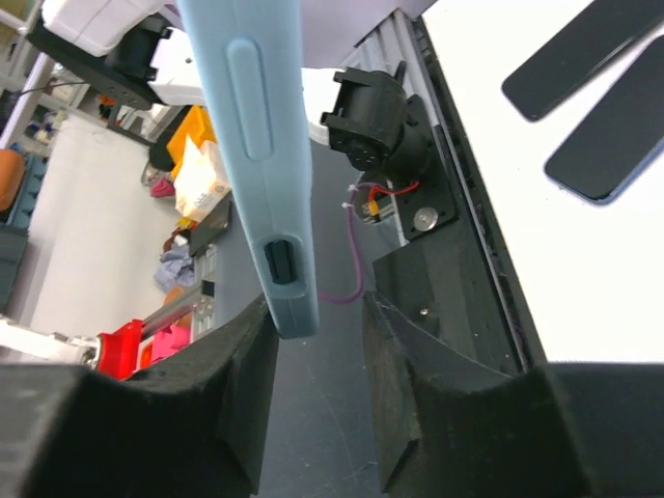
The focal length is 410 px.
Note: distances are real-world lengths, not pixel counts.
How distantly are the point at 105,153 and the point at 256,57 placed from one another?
285.5 centimetres

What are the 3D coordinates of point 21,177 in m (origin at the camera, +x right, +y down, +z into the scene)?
(-1.636, -0.370, 2.140)

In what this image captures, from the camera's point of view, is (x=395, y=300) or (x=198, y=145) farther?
(x=198, y=145)

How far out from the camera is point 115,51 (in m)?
0.403

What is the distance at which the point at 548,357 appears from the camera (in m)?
0.342

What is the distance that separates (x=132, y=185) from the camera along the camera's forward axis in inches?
101.15

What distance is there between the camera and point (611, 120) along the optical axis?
35.5 centimetres

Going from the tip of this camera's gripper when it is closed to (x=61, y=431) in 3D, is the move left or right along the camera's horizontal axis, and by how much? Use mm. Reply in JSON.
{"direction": "left", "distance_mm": 18}

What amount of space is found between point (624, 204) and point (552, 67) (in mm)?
167

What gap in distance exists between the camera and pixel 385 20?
645 millimetres

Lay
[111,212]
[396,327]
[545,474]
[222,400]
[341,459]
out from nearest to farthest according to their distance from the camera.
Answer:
[545,474], [222,400], [396,327], [341,459], [111,212]

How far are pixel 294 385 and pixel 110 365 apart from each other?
0.601 m

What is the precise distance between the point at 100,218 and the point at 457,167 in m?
2.421

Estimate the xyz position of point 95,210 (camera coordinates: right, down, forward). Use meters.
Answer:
(-1.368, -0.219, 2.370)

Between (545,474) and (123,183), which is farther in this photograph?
(123,183)

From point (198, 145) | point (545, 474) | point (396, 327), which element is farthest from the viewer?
point (198, 145)

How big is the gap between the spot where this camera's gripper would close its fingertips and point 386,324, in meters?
0.046

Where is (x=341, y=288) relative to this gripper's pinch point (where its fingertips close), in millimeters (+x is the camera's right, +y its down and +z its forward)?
(19, 36, 394)

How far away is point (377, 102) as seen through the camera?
1.323 ft

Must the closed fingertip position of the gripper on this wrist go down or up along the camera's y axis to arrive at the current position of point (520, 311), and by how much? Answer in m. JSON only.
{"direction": "down", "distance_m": 0.040}

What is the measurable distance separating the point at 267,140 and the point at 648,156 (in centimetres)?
38.0

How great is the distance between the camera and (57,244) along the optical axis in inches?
85.38

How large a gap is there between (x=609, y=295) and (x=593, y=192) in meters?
0.089

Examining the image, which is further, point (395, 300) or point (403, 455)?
point (395, 300)

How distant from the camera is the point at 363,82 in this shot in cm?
40.6

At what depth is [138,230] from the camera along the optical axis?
2.521 metres

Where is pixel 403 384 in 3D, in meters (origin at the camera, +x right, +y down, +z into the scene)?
(0.014, 0.026, 0.077)
